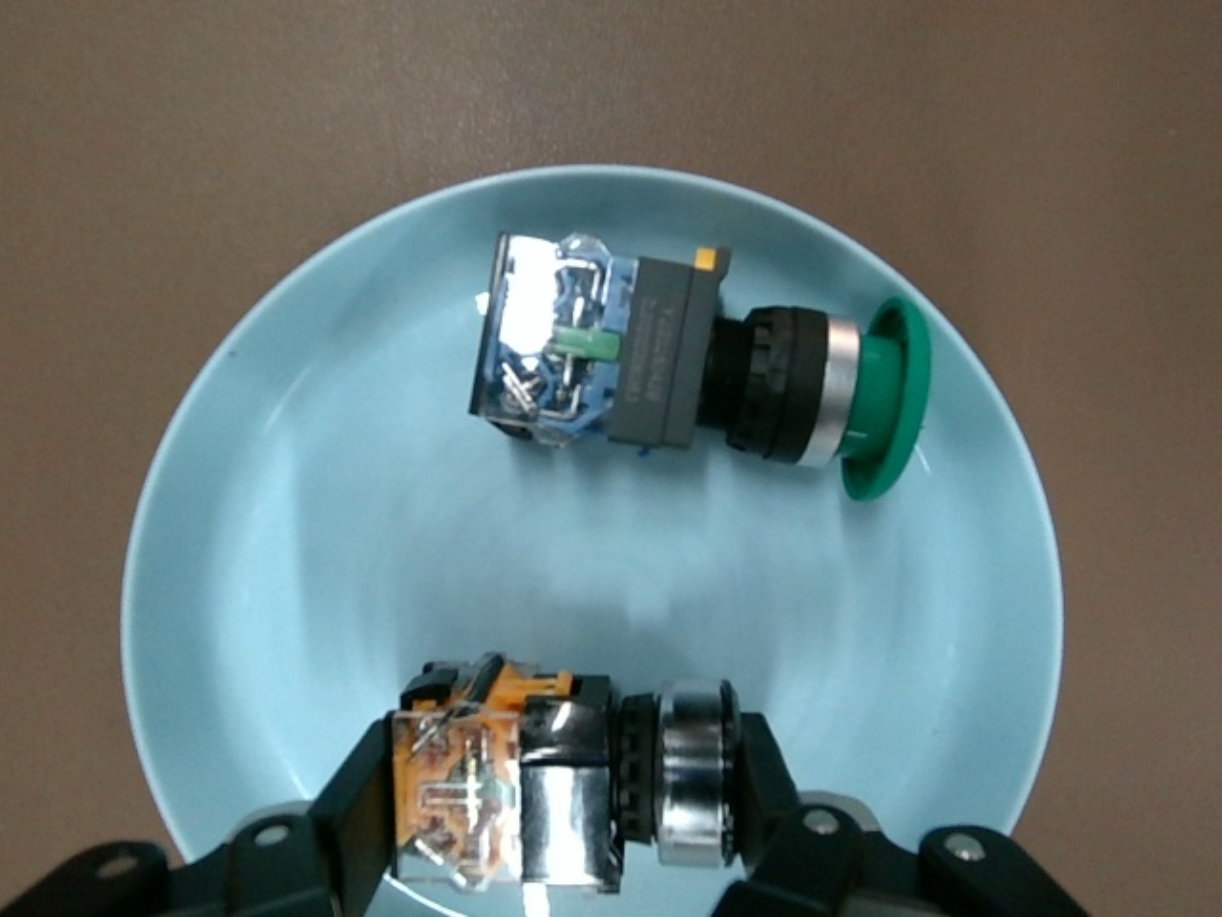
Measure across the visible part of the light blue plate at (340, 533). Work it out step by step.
Real span ≈ 17.5 cm
Edges: (136, 516), (1044, 501)
Span in the image = √((1044 - 136)² + (516 - 501)²) = 908 px
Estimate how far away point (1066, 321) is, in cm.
16.1
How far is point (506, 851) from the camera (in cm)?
13.4
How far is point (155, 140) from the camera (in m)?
0.156
